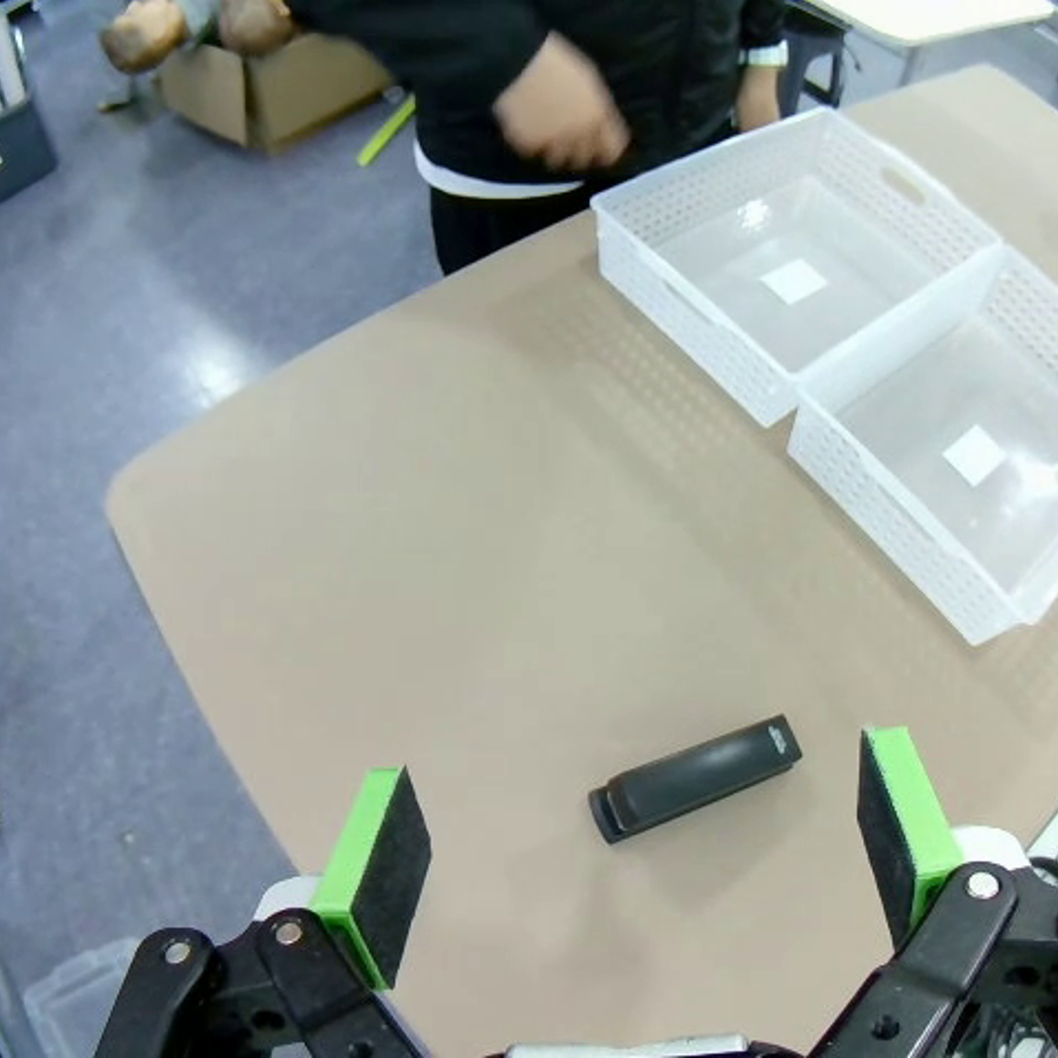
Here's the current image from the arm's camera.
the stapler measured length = 120 mm
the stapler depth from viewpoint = 413 mm
